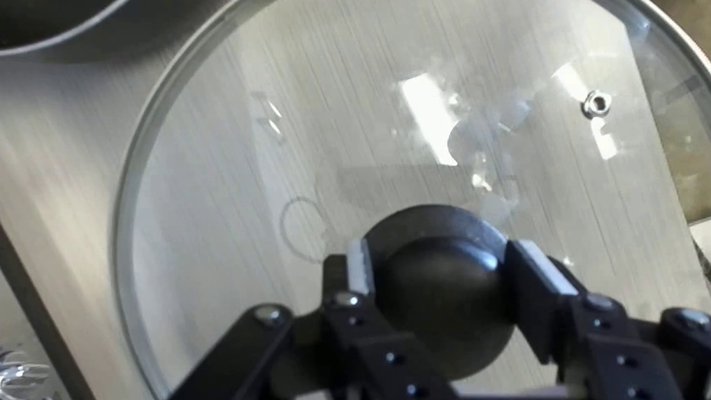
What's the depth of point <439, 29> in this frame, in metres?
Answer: 0.212m
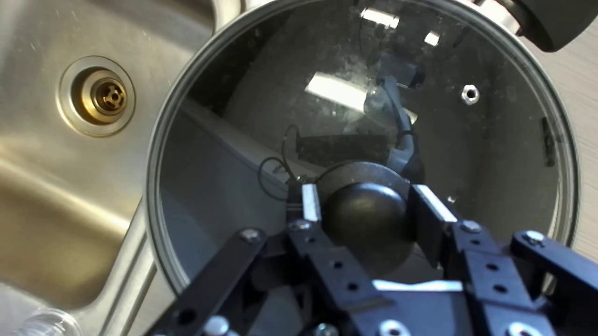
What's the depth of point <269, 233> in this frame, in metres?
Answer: 0.214m
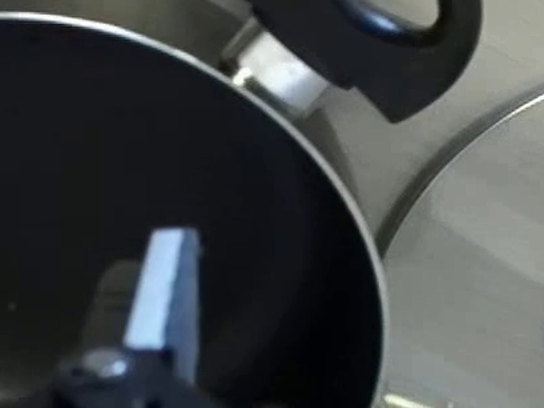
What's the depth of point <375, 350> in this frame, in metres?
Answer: 0.346m
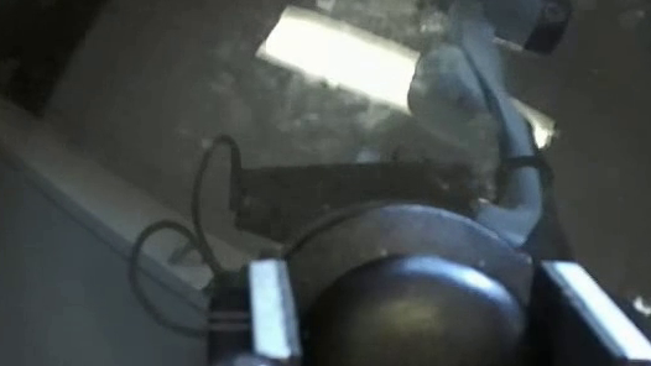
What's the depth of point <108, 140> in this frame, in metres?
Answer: 0.204m
